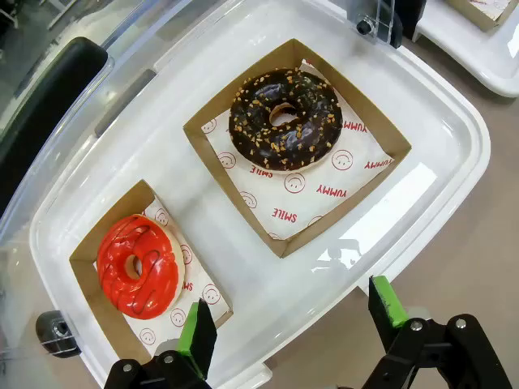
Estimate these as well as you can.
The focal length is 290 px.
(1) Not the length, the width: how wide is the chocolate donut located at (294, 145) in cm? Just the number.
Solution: 9
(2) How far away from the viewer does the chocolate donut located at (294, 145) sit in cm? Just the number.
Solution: 21
